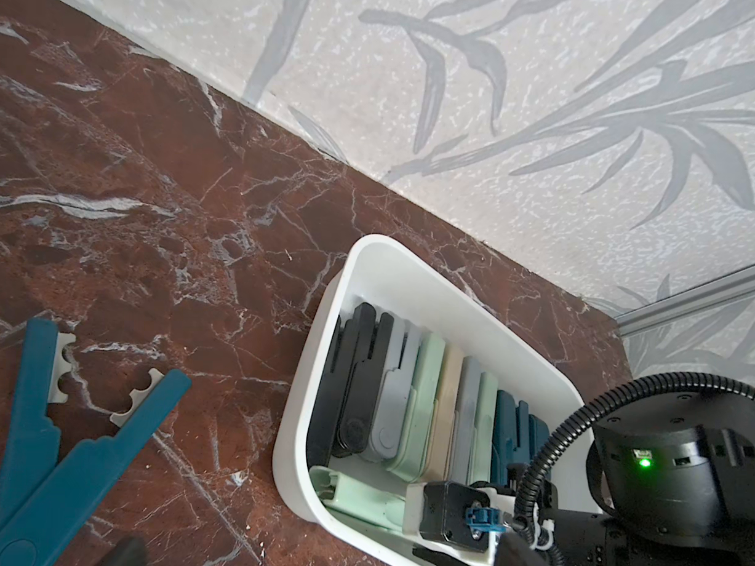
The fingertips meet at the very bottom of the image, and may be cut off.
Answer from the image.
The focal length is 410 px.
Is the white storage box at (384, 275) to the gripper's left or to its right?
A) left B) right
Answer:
B)
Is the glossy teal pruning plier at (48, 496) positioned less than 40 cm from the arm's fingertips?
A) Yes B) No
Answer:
A)
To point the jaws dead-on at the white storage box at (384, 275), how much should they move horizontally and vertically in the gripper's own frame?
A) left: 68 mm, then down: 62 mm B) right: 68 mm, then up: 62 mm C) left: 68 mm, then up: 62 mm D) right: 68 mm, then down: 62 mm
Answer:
D)
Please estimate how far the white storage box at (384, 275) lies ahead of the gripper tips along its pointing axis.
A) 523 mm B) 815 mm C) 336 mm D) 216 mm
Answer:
C)
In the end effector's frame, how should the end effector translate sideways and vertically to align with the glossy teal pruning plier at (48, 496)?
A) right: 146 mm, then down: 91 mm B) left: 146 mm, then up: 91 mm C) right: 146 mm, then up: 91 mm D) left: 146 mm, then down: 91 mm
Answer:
D)
